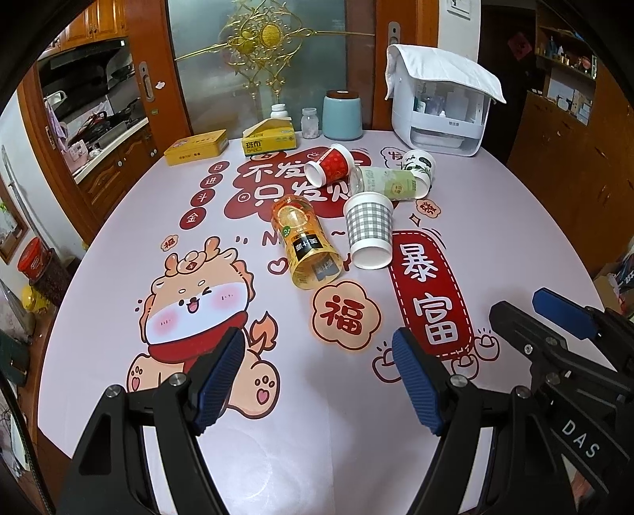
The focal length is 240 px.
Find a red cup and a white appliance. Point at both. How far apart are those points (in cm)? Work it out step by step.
Red cup: at (335, 163), depth ~ 41.5 cm
White appliance: at (443, 93), depth ~ 44.5 cm
Difference in the image plane ~ 39.5 cm
Depth difference = 44.5 - 41.5 = 3.0 cm
Total distance = sqrt(difference in the image plane**2 + depth difference**2) = sqrt(39.5**2 + 3.0**2) = 39.6 cm
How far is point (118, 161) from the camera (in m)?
1.078
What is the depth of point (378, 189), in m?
0.369
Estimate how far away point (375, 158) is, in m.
0.531
